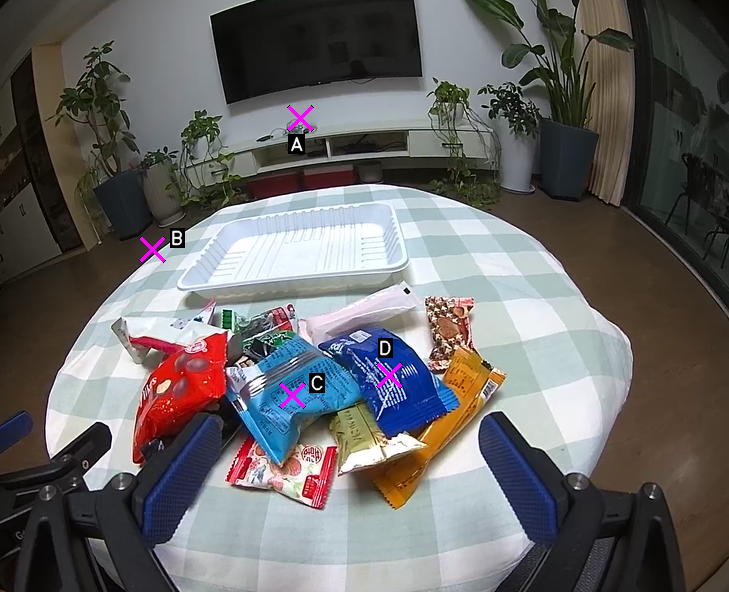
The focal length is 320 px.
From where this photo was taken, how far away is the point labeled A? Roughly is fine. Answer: Roughly 1897 millimeters from the viewpoint.
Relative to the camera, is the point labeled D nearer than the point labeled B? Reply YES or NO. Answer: YES.
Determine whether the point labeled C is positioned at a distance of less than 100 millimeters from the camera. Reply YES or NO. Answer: NO.
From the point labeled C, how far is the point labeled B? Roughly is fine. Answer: Roughly 2092 millimeters.
